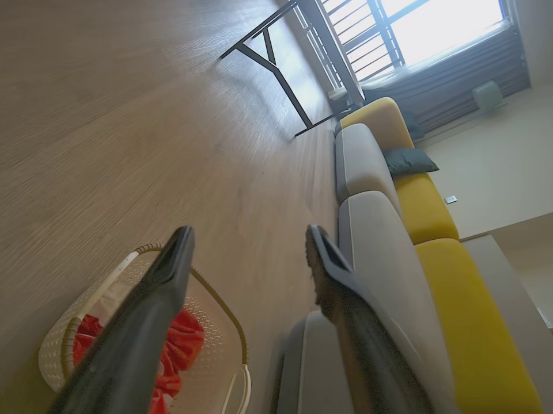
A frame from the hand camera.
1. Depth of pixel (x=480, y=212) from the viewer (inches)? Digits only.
96
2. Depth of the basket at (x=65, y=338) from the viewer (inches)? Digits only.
12
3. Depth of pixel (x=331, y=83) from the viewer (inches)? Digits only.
143
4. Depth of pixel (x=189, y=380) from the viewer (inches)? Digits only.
20
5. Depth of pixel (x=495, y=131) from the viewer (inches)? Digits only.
123
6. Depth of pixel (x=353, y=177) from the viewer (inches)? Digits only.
82
